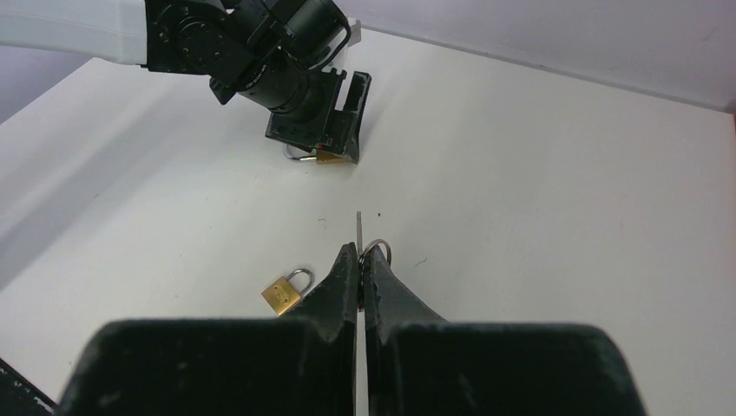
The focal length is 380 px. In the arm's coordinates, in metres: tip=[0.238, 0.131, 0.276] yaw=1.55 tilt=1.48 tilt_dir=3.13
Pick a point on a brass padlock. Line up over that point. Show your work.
Brass padlock: at (282, 296)
Where the gripper would land: (387, 375)
Offset right in the picture: about -0.114 m
Offset up in the picture: about 0.082 m
Picture right, in the arm's axes = (cos(yaw), sin(yaw)) = (cos(1.55), sin(1.55)) = (0.021, 1.000)
Picture up, in the arm's axes = (-sin(yaw), cos(yaw)) = (-1.000, 0.021)
Move = offset right * picture right + offset up * picture up = -0.114 * (0.021, 1.000) + 0.082 * (-1.000, 0.021) = (-0.084, -0.112) m
Target = tip + move = (0.238, 0.131) + (-0.084, -0.112) = (0.154, 0.019) m
Length of the move = sqrt((-0.084)^2 + (-0.112)^2) = 0.140 m
Already lined up (within 0.02 m)? 0.140 >= 0.02, so no
